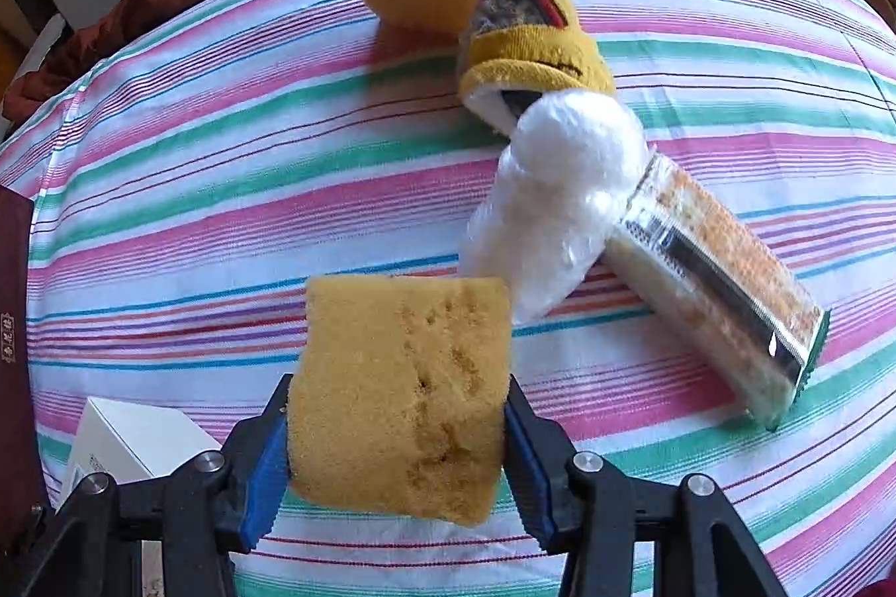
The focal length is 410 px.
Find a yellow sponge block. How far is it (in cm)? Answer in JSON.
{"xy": [400, 386], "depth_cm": 10.0}
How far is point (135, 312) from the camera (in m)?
0.174
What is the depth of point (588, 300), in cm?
13.1
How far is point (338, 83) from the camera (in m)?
0.187
